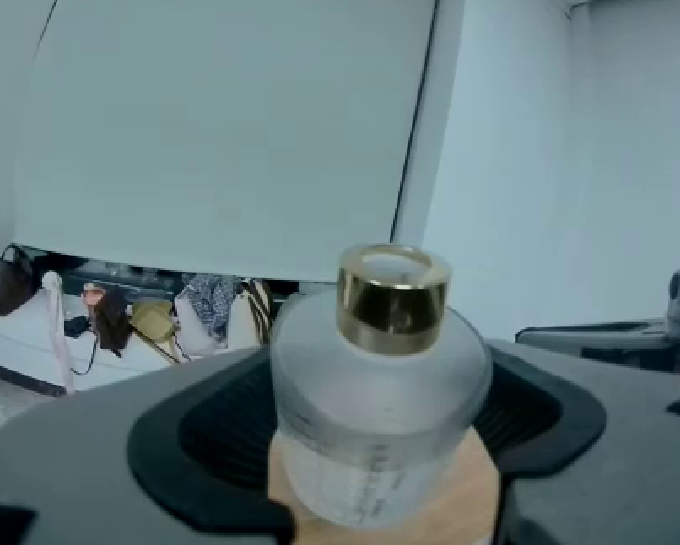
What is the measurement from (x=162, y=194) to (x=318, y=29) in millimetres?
908

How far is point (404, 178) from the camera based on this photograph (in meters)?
1.13

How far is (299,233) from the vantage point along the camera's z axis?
3.502 feet

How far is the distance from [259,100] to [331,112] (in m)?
0.30

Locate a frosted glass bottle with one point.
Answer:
(380,404)

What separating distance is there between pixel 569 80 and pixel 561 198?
86.4 centimetres

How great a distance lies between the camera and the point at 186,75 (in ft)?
2.33

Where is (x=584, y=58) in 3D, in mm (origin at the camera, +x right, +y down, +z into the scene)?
(1662, -1408, 866)

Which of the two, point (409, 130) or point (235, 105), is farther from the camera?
point (409, 130)

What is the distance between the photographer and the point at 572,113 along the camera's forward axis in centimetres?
106.8

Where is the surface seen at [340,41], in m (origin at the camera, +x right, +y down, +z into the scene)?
(-0.031, -0.958, 0.805)

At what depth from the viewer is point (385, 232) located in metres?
1.19

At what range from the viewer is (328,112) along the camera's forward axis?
91.4 cm

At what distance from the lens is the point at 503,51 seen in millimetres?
812

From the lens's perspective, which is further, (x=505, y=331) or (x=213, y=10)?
(x=505, y=331)

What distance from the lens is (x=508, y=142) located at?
3.259 ft

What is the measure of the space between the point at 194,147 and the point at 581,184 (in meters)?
2.08

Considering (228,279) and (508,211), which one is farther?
(508,211)
